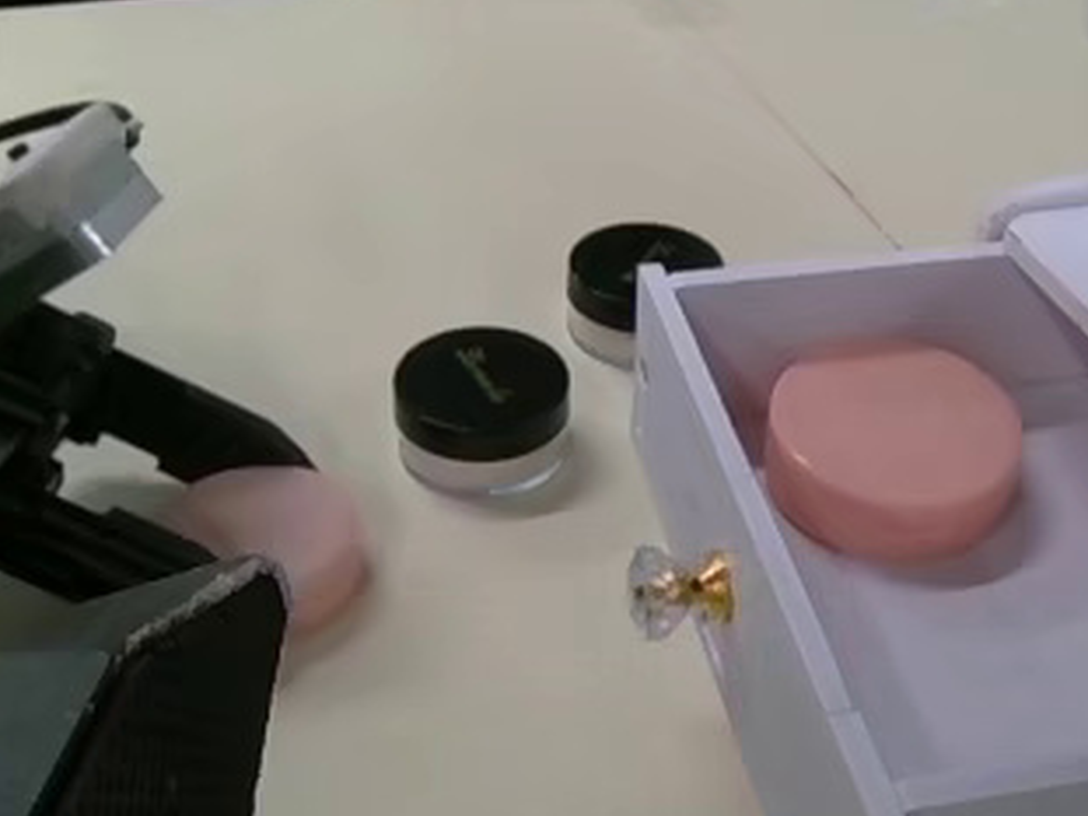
Comparing the compact at (x=477, y=393) with the pale pink makeup sponge at (x=897, y=446), the nearer to the camera is the pale pink makeup sponge.
Side to side, the width of the compact at (x=477, y=393) is about 52 mm.
The real width of the pale pink makeup sponge at (x=897, y=446) is roughly 54 mm.
